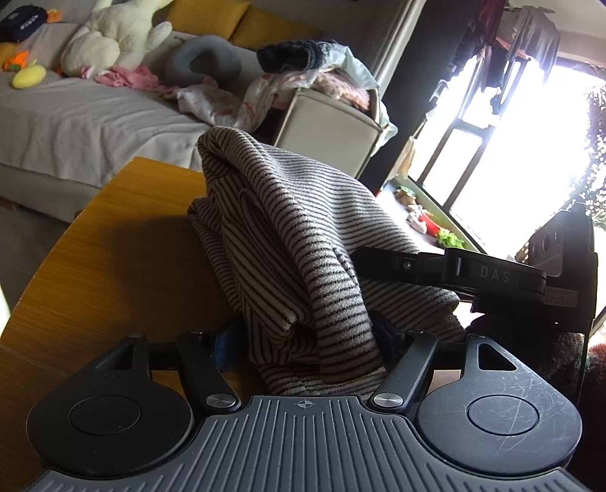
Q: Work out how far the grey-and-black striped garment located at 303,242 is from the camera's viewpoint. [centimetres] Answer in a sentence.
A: The camera sees the grey-and-black striped garment located at 303,242 at a depth of 11 cm.
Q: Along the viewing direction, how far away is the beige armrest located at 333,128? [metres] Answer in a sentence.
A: The beige armrest located at 333,128 has a depth from the camera of 0.65 m.
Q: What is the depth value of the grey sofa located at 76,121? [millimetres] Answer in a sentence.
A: In this image, the depth of the grey sofa located at 76,121 is roughly 520 mm.
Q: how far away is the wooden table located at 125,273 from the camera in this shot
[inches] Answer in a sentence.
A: From the lens, the wooden table located at 125,273 is about 6 in away.
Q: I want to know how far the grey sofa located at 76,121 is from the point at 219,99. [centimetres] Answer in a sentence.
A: The grey sofa located at 76,121 and the point at 219,99 sit about 44 cm from each other.
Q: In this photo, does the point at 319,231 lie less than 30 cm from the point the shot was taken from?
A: Yes
